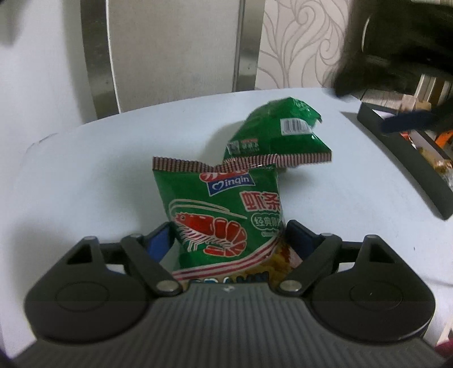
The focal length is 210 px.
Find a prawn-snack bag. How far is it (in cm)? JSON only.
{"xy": [224, 214], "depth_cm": 11.6}
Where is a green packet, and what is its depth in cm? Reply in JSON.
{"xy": [277, 130], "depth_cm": 19.9}
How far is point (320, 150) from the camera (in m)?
0.191
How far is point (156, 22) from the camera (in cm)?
30.8
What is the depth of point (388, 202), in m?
0.215
